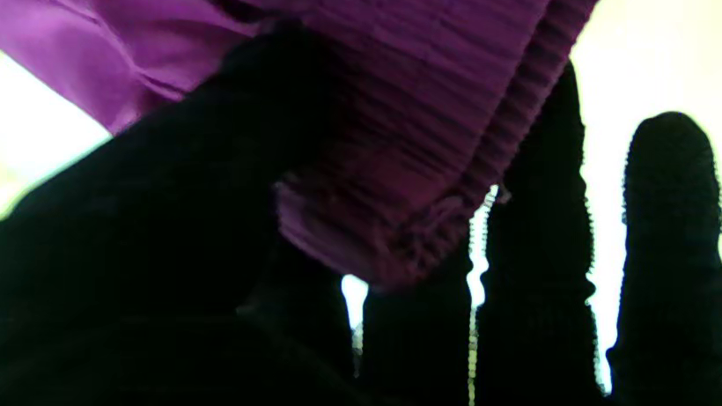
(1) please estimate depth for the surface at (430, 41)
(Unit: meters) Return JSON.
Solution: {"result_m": 0.10}
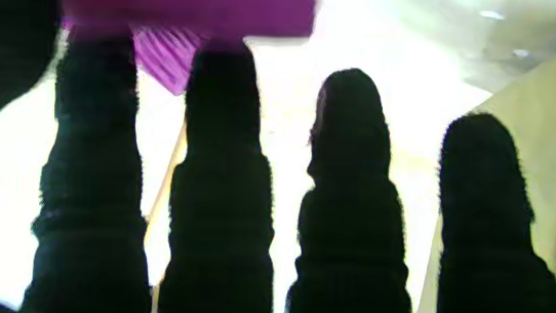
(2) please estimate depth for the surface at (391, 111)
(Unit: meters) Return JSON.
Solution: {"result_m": 0.30}
